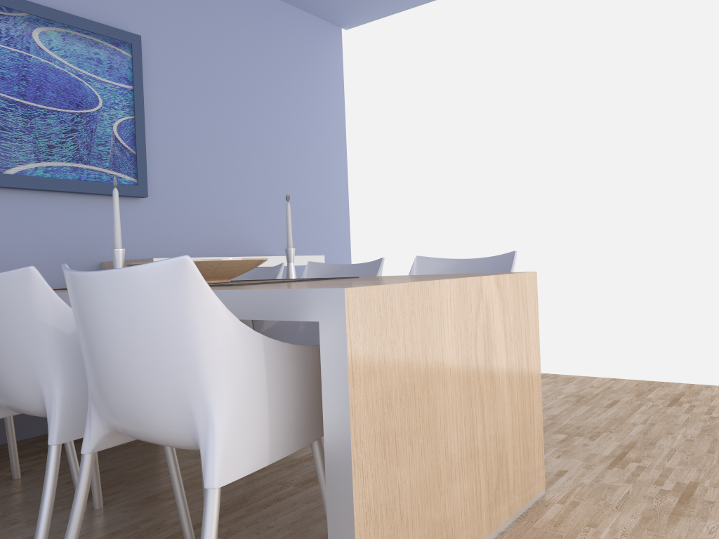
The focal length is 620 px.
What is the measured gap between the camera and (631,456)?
234 centimetres

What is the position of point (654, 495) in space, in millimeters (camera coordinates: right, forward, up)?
(924, 1954, -710)

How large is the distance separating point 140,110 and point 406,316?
2.64 m

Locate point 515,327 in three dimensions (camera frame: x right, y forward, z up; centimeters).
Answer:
(47, 186, -17)

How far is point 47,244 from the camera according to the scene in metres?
3.09

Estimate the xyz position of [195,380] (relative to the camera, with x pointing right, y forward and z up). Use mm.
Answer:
(-303, 1152, -206)

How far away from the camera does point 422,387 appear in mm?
1425

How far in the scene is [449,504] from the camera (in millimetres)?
1509

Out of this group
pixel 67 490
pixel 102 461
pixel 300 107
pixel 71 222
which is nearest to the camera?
pixel 67 490

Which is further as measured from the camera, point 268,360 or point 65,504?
point 65,504

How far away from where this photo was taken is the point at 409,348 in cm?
139

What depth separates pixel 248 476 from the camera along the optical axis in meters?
2.29

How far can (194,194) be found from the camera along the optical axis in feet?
12.5

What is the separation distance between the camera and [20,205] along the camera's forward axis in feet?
9.81

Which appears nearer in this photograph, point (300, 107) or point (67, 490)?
point (67, 490)

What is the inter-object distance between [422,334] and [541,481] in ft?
2.89

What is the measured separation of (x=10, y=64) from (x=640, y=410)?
3.42 meters

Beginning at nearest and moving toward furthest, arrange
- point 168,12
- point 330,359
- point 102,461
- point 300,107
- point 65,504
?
point 330,359
point 65,504
point 102,461
point 168,12
point 300,107

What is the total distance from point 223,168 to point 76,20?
3.89ft

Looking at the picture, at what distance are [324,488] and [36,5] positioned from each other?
111 inches

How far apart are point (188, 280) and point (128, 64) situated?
2.72 m

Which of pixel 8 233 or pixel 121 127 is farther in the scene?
pixel 121 127

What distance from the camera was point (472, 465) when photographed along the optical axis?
1612 millimetres
